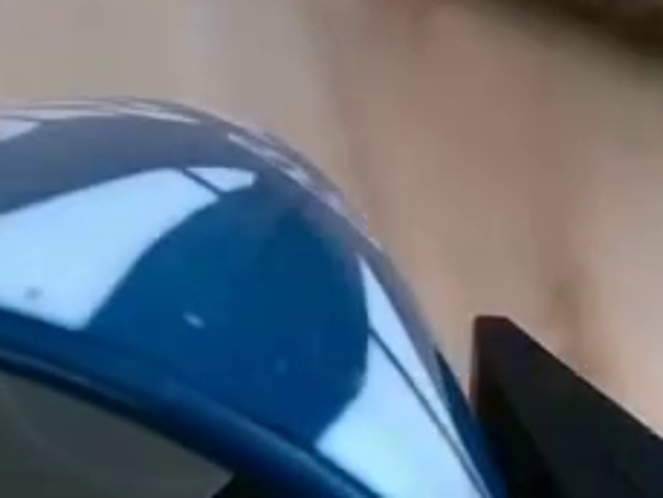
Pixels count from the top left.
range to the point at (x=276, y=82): 25.5 centimeters
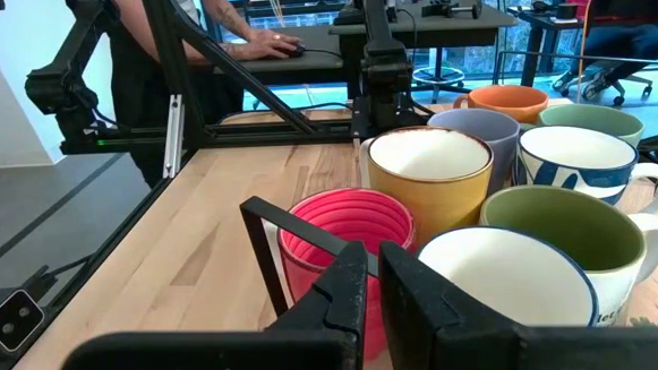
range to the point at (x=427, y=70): 331.9 centimeters
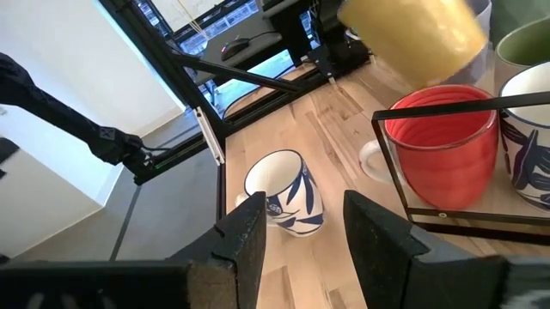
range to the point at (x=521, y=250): 26.7 centimeters
